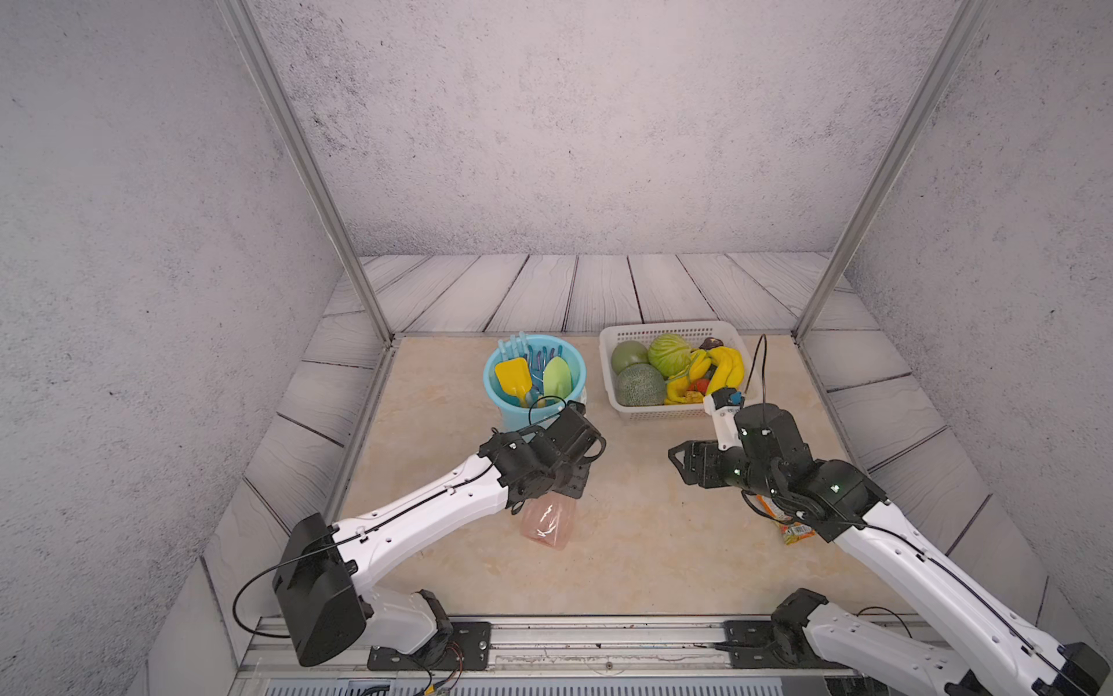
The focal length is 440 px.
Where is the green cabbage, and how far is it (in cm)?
(669, 354), 100.7 cm
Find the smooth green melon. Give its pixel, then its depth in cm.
(625, 353), 109.0 cm
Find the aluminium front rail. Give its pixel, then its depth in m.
(619, 646), 0.757 m
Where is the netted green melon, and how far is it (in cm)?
(637, 384), 97.3 cm
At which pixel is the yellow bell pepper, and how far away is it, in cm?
(678, 391), 104.0 cm
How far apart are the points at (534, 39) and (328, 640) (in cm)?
90.9
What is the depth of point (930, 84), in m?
0.787
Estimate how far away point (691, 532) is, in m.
0.873
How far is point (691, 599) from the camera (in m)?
0.801
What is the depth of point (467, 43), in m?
0.759
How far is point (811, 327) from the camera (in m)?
1.222
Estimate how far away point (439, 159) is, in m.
0.910
